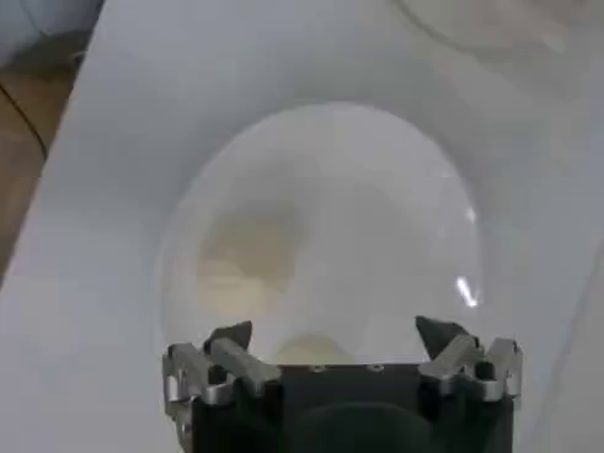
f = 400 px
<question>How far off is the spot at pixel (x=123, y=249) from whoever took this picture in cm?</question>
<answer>Approximately 31.8 centimeters.</answer>
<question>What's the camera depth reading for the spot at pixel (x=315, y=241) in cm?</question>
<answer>Approximately 36.3 centimeters.</answer>
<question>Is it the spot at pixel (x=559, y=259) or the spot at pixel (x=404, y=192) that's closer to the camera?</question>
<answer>The spot at pixel (x=404, y=192).</answer>
